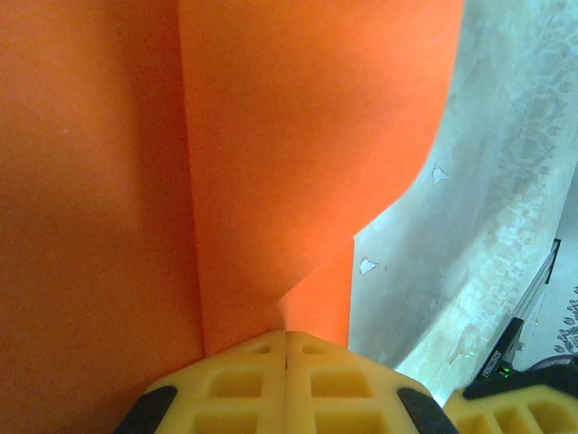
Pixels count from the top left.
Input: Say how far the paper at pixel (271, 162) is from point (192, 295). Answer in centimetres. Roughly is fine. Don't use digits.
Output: Three centimetres
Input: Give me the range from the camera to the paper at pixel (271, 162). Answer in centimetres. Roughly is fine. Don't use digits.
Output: Seven centimetres
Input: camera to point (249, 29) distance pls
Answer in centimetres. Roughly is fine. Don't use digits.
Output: Six centimetres
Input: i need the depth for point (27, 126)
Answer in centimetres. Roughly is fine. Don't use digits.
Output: Four centimetres
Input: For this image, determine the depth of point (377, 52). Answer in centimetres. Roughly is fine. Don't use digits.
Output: Nine centimetres
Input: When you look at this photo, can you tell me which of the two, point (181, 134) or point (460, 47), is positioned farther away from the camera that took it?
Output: Point (460, 47)
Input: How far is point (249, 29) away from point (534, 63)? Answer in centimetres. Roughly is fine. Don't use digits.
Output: Twenty-one centimetres
